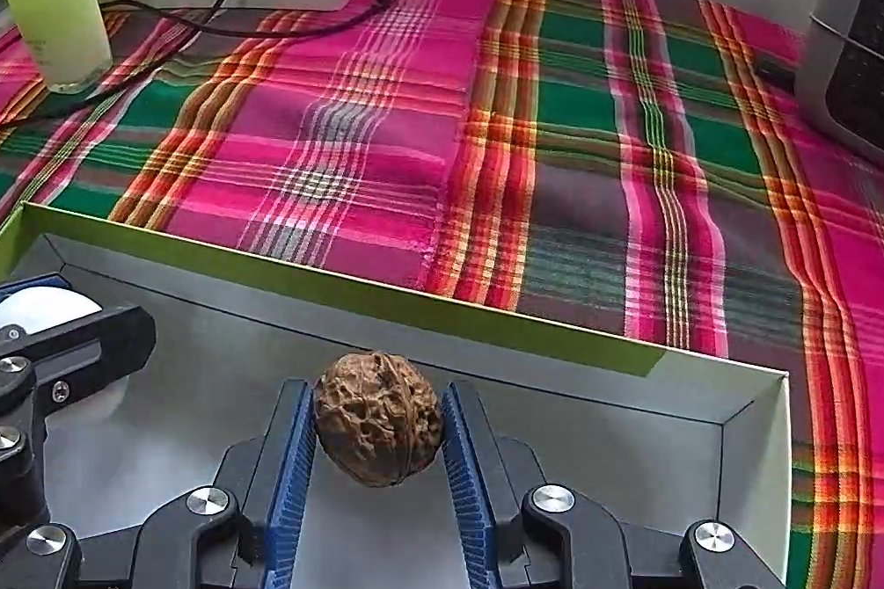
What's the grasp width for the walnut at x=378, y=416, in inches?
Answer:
1.1 in
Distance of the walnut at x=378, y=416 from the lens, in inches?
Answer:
4.2 in
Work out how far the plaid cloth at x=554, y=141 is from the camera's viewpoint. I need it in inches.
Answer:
8.3 in
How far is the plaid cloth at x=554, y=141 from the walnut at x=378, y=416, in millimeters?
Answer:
152 mm
